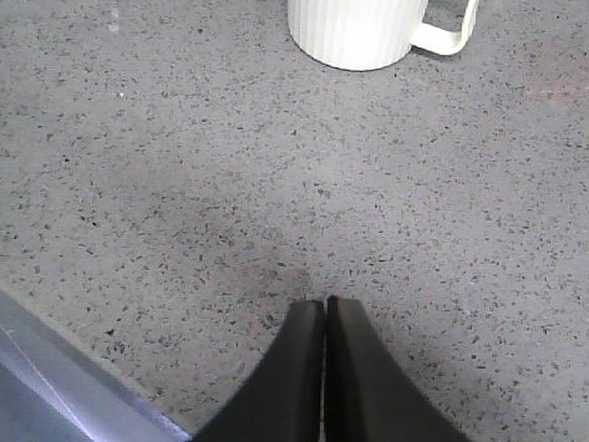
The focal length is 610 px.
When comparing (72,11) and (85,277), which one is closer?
(85,277)

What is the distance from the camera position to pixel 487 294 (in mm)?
261

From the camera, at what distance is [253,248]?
267mm

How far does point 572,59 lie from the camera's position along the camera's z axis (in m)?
0.353

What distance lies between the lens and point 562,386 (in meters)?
0.240

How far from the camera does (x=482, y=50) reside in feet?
1.156

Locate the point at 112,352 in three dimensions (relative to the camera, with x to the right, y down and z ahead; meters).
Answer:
(-0.069, 0.050, 0.240)

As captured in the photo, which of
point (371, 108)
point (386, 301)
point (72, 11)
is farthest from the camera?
point (72, 11)

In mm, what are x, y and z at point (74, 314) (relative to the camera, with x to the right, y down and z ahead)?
(-86, 36, 247)

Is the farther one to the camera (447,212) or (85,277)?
(447,212)

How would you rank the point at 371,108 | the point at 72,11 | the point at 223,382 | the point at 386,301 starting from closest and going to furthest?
the point at 223,382 → the point at 386,301 → the point at 371,108 → the point at 72,11

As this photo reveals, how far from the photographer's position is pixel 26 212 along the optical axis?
0.273 meters

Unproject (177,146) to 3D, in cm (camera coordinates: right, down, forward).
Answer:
(-5.7, -3.6, 29.9)

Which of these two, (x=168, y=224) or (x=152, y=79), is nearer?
(x=168, y=224)

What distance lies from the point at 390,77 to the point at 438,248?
11.1 cm

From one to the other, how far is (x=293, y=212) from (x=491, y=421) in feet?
0.390

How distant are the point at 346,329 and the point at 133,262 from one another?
0.582ft

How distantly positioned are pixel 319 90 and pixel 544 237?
0.137 meters

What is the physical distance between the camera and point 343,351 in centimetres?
9.3

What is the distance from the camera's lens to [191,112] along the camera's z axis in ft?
1.027

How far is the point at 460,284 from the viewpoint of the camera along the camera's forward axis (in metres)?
0.263

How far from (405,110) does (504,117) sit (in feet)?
0.177

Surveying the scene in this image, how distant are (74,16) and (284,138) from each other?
0.144 metres
